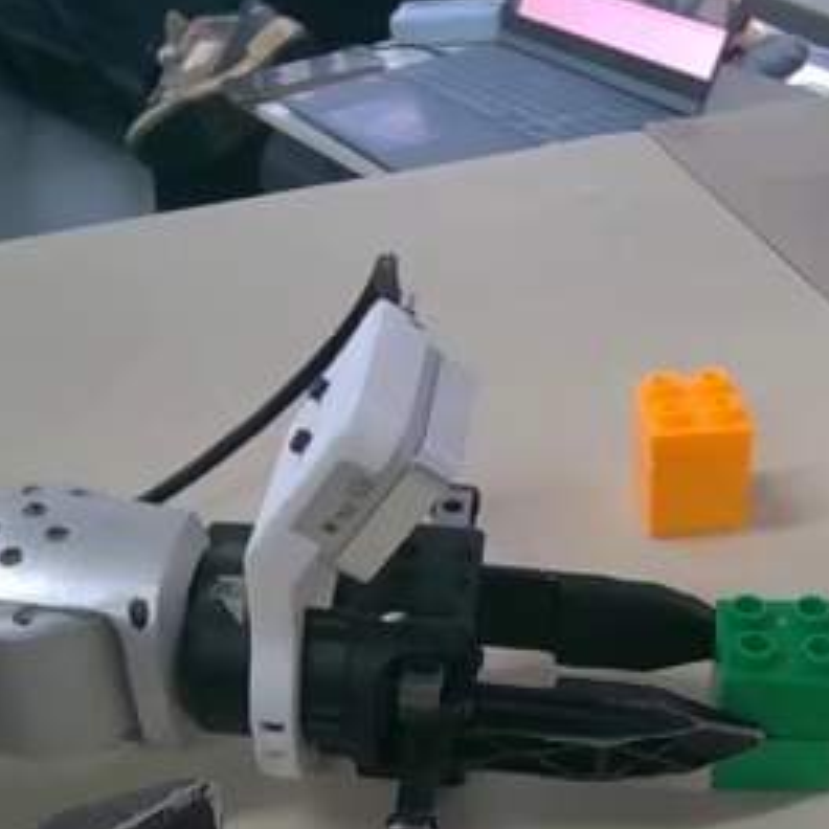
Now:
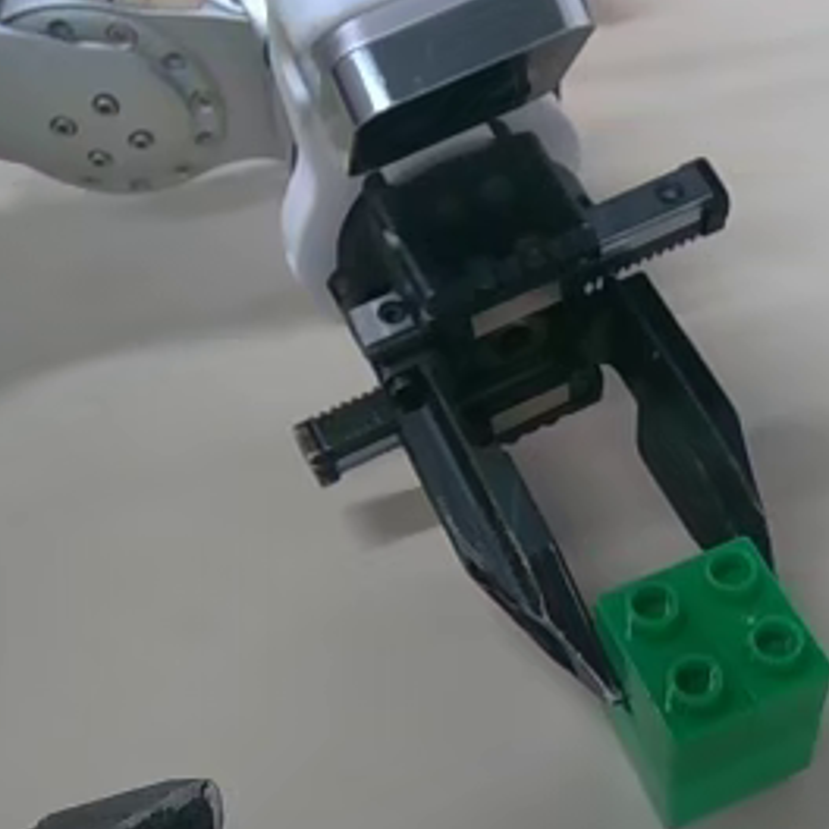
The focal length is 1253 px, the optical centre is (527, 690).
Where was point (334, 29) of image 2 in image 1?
moved
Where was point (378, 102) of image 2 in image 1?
moved
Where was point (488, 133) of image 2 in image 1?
moved
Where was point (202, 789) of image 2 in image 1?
on the gripper
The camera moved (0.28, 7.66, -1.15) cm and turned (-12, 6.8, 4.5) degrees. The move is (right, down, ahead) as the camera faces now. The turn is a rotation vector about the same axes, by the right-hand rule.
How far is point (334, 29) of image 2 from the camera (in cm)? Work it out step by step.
In image 1: it moved, so can't triangulate
Depth by eye ≈ 18.9 cm
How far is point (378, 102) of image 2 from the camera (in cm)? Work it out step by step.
In image 1: it moved, so can't triangulate
Depth by eye ≈ 19.3 cm
